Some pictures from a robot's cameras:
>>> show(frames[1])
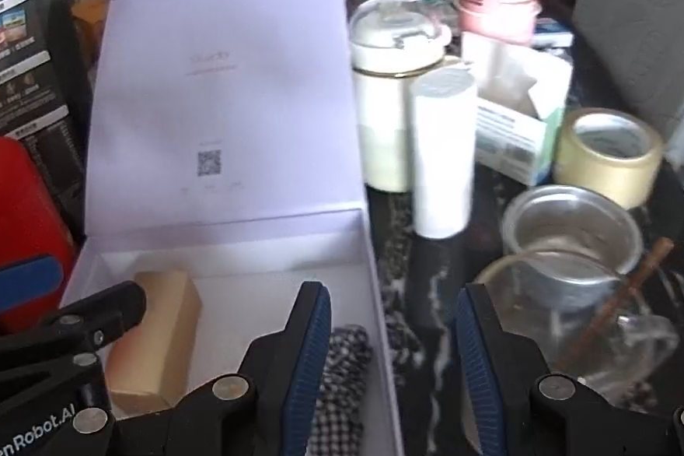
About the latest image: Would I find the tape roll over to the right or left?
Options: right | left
right
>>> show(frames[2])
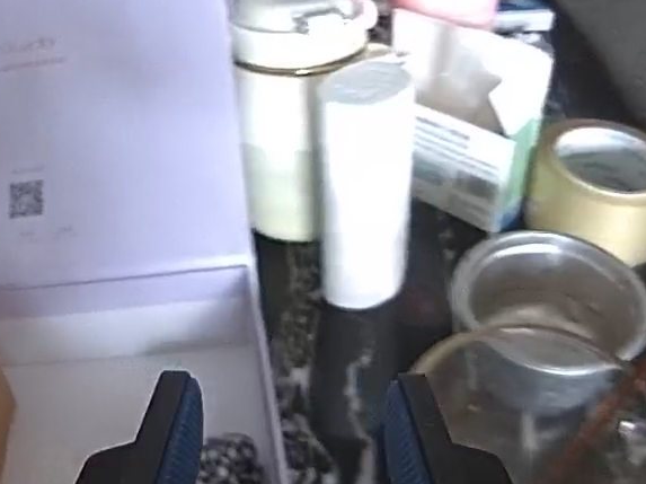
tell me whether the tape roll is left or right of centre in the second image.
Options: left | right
right
